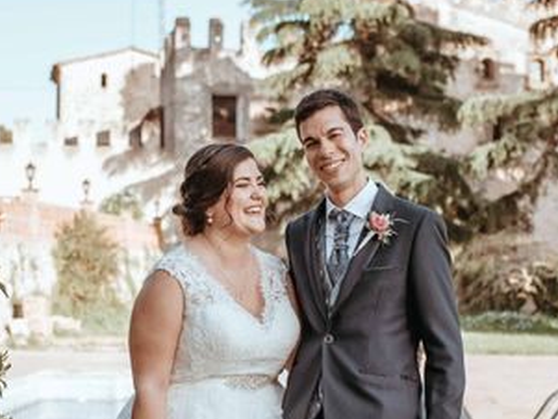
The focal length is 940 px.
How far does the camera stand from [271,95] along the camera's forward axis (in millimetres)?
26851

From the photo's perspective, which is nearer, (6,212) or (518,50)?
(6,212)

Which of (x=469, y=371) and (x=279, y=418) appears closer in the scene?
(x=279, y=418)

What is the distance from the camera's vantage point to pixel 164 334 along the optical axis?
2.87 metres

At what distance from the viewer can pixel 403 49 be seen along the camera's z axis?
909 inches

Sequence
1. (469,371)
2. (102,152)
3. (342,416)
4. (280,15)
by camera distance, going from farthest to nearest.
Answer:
(102,152) > (280,15) > (469,371) > (342,416)

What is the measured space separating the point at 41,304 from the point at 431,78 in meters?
11.3

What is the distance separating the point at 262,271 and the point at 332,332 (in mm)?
341

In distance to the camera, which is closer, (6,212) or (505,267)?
(6,212)

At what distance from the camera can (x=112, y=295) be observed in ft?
69.6

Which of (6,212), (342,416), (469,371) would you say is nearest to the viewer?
(342,416)

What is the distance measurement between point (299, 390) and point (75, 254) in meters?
18.2

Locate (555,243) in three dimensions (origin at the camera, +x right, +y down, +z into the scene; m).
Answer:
(9.86, 1.24, 33.75)

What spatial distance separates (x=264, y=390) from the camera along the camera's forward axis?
310cm

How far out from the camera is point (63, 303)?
20.3 m

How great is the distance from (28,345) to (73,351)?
110cm

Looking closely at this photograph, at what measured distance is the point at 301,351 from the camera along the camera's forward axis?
10.2ft

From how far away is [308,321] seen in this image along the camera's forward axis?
3.11 metres

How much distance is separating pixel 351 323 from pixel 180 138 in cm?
3330

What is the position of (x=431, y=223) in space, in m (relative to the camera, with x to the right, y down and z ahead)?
(0.49, 0.05, 3.05)

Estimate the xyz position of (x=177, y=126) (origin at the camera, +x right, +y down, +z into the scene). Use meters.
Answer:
(-3.85, -3.08, 36.12)

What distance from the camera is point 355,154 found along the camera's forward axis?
315 centimetres

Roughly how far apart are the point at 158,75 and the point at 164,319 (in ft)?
122
